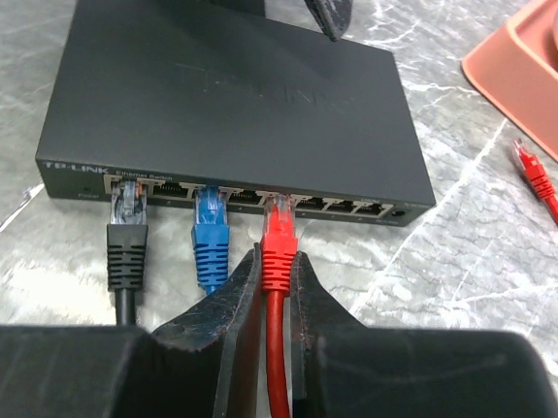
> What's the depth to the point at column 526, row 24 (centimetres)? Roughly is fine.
31
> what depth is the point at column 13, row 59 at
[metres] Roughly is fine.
0.17
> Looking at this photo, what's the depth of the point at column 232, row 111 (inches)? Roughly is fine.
6
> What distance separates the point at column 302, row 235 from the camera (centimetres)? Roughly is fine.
17
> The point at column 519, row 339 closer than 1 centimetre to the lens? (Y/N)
N
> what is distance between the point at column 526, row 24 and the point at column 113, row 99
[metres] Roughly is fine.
0.34
